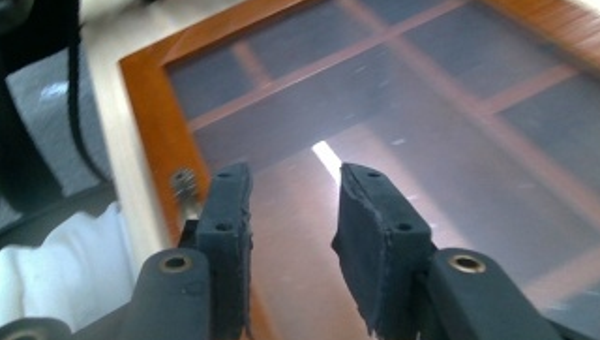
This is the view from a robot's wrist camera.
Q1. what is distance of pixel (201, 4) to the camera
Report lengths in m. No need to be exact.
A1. 0.36 m.

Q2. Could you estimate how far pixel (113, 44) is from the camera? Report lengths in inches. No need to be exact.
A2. 14 in.

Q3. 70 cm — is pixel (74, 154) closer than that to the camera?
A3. No.

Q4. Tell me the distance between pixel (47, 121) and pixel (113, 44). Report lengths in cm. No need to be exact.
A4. 128 cm.

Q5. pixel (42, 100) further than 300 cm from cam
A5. No.

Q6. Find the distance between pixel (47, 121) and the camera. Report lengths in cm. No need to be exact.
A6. 139 cm.

